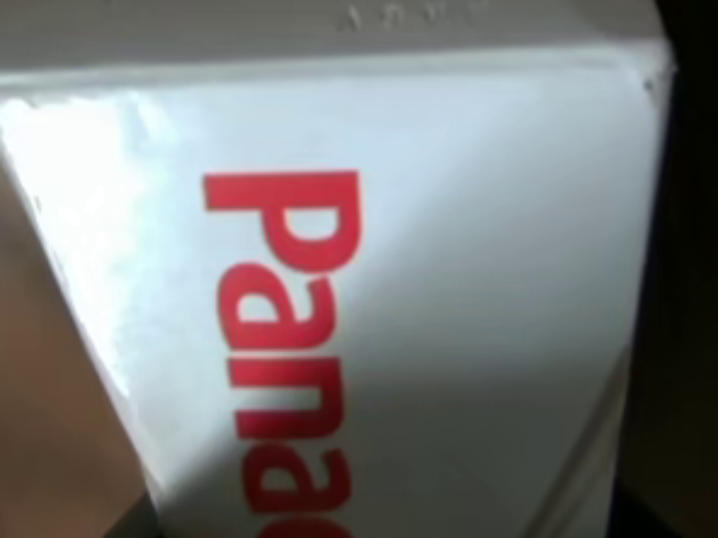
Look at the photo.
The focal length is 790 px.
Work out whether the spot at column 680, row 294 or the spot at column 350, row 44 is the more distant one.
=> The spot at column 680, row 294 is more distant.
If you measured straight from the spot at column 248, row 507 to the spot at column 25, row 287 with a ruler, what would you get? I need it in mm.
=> Estimated: 53 mm.
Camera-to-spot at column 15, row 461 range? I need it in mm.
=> 130 mm or so.
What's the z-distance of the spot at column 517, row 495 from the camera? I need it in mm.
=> 66 mm or so.
